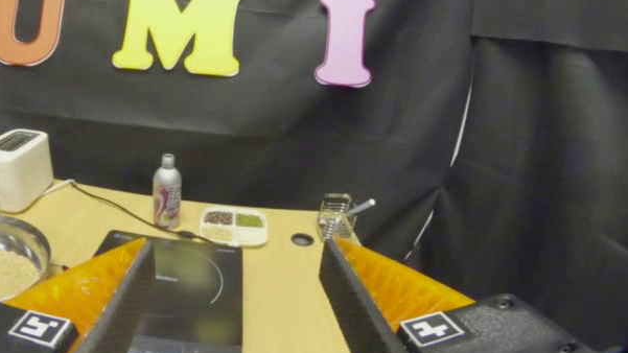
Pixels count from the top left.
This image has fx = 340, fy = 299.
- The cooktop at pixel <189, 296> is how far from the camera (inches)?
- Approx. 19.3 inches
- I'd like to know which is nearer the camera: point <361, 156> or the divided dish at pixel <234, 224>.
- The divided dish at pixel <234, 224>
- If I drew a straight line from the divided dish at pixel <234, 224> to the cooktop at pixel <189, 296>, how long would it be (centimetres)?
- Approx. 30.5 centimetres
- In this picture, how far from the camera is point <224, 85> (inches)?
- Approx. 34.2 inches
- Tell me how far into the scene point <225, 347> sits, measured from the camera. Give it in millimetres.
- Approx. 411 millimetres
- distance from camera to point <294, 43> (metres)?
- Approx. 0.869 metres
